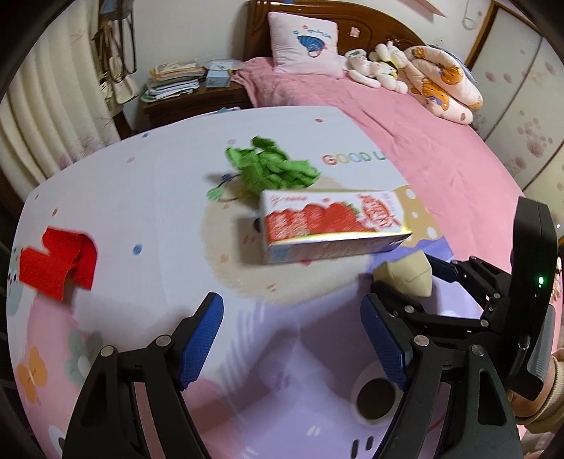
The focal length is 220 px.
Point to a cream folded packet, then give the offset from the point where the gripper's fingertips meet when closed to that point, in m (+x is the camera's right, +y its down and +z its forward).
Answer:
(405,275), offset (0.097, -0.005, 0.032)

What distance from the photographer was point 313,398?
131 mm

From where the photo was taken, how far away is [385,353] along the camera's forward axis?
7.9cm

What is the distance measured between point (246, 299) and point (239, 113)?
288 millimetres

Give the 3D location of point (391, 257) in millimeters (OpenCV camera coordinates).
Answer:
(103, 18, 204)

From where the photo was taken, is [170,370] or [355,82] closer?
[170,370]

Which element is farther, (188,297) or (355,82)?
(355,82)

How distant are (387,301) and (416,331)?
38 mm

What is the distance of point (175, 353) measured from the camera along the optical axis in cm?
6.7

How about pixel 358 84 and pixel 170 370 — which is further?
pixel 358 84

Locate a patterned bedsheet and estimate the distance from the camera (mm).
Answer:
[159,177], 214 mm

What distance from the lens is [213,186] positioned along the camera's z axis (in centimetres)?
21.6

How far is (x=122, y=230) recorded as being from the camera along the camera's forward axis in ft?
0.571

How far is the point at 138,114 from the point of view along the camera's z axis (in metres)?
0.761

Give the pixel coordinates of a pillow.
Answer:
(303, 46)

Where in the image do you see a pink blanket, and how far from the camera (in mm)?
(423, 141), 696 mm

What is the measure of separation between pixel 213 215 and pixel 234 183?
46mm

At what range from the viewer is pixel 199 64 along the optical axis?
28.88 inches

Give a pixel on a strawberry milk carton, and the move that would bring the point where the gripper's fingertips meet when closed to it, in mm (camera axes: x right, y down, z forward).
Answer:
[331, 226], offset (31, -45, 29)

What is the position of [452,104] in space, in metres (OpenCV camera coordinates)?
(1.147, -0.954, 0.988)

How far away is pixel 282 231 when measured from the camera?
0.492 ft

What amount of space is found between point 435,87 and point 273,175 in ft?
5.289
